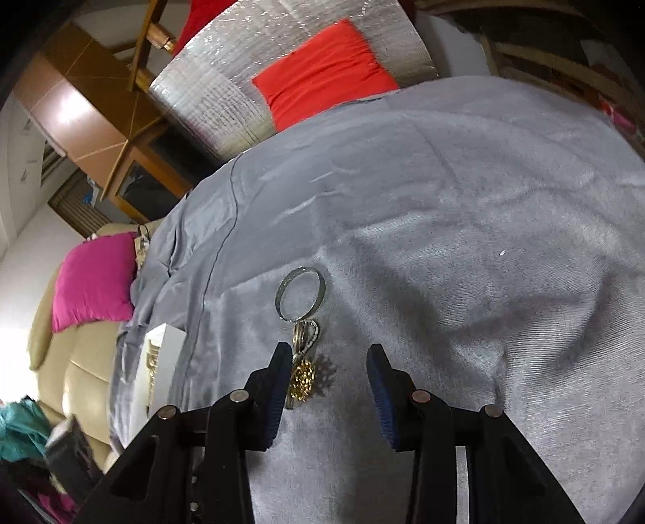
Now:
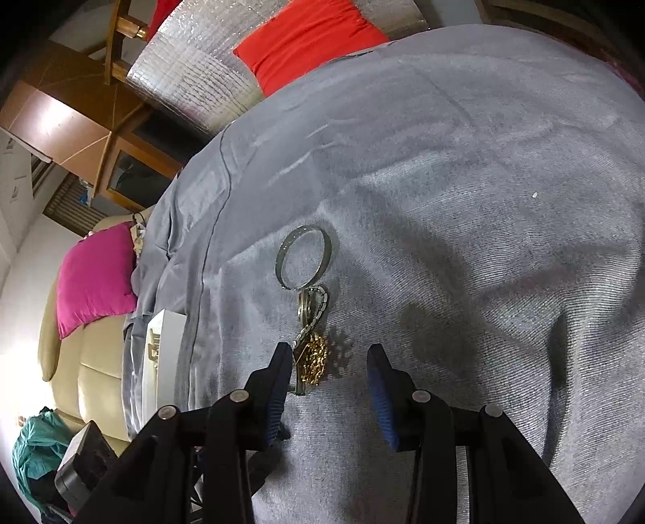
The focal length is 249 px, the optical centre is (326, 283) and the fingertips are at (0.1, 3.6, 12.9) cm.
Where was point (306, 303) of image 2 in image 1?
[300, 333]
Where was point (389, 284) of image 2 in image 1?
[369, 323]
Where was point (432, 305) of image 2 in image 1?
[401, 342]
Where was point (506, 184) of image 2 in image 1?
[478, 244]
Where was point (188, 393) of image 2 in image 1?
[182, 403]
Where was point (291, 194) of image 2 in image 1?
[294, 235]
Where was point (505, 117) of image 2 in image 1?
[487, 181]
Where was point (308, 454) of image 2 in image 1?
[292, 460]
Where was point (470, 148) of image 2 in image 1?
[452, 210]
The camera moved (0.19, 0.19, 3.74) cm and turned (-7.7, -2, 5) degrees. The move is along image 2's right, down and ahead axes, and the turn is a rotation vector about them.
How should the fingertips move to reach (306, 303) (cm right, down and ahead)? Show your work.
In image 1: (300, 333)
Lens distortion: small
Corrected for the turn = (300, 333) rotated by (7.7, 2, -5) degrees = (312, 300)
Parallax in x = 312 - 306 = 6 px, too small to triangulate
Depth by eye ≈ 18.9 cm
Right of the camera = (x - centre x) · depth / focal length = (306 - 326) · 18.9 / 249 = -1.5 cm
Down from the camera = (y - centre y) · depth / focal length = (303 - 283) · 18.9 / 249 = 1.5 cm
From the fingertips = (right, down, depth) - fingertips = (-1.5, 1.5, 18.9) - (0.1, 3.6, 12.9) = (-1.6, -2.1, 6.0) cm
Between the fingers? no
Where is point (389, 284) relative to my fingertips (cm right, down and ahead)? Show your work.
In image 1: (369, 323)
Lens distortion: small
Corrected for the turn = (369, 323) rotated by (7.7, 2, -5) degrees = (379, 285)
Parallax in x = 379 - 389 = -10 px
Pixels from centre = 379 - 326 = 53 px
Depth = (focal length · move right - pixels from centre · move ahead) / parallax = (249 · 0.19 - 53 · 3.74) / (-10) = (47.31 - 198.22) / (-10) = -150.91 / (-10) = 15.1 cm
Right of the camera = (x - centre x) · depth / focal length = (389 - 326) · 15.1 / 249 = 3.8 cm
Down from the camera = (y - centre y) · depth / focal length = (284 - 283) · 15.1 / 249 = 0.1 cm
From the fingertips = (right, down, depth) - fingertips = (3.8, 0.1, 15.1) - (0.1, 3.6, 12.9) = (3.7, -3.5, 2.2) cm
Between the fingers? no
